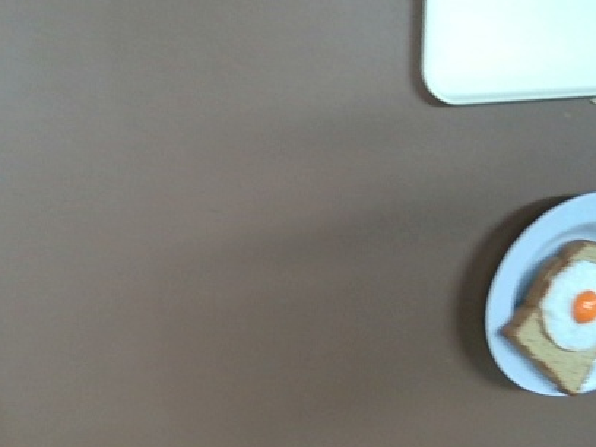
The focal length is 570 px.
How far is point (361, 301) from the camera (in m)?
0.571
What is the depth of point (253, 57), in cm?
48.2
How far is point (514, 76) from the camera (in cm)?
52.0
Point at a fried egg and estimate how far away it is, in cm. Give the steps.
Pixel: (579, 303)
Opposite edges: (578, 262), (578, 349)
Span in pixels = 349 - 262 = 87 px
Real span ~ 9.0 cm
Distance = focal length * real span / span in pixels = 570 * 9.0 / 87 = 59.0 cm
